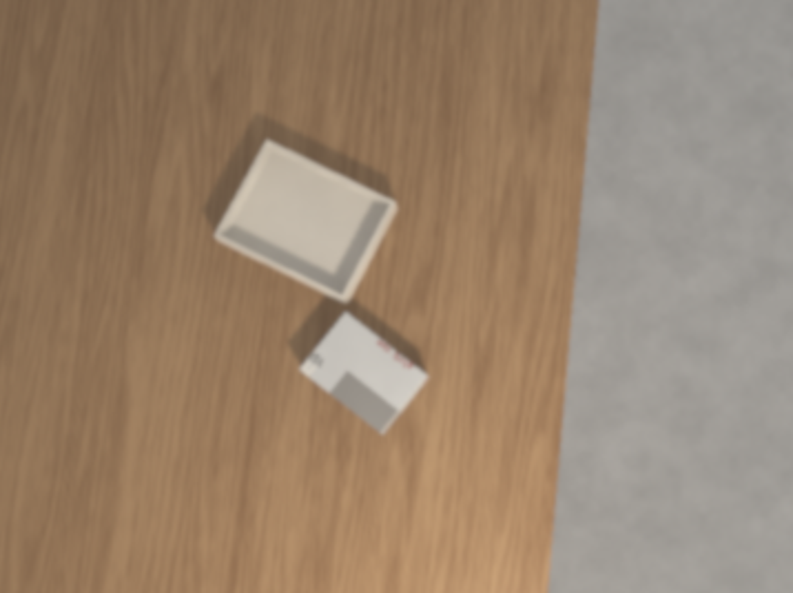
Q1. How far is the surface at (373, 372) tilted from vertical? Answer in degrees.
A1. 90°

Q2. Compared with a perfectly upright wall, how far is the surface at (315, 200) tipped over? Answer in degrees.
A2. 90°

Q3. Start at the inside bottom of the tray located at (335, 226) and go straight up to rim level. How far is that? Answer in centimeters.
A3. 1.6 cm

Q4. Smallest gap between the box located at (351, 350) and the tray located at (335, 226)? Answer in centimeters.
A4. 0.9 cm

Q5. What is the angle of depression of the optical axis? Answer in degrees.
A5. 78°

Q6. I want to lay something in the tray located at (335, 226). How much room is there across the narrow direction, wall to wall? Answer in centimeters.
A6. 8.4 cm

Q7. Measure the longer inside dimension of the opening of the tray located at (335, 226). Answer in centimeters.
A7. 11.1 cm

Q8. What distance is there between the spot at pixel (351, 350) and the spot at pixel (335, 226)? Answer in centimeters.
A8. 10.8 cm

